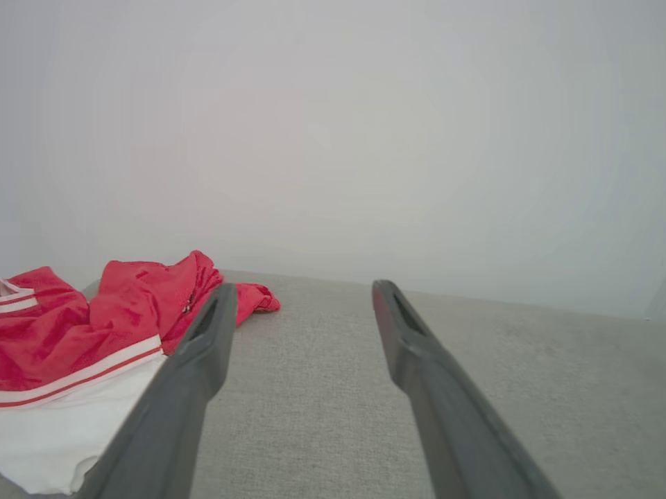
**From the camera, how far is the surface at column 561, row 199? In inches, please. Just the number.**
25.1

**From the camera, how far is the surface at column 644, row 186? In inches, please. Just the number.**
25.0

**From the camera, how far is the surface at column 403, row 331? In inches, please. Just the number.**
3.2

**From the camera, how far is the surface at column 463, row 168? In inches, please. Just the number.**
23.9

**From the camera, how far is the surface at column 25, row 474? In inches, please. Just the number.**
8.0

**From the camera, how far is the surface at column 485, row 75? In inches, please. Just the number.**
21.8

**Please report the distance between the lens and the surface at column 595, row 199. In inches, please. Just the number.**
25.2

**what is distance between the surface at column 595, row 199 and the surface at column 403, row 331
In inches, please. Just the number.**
28.8

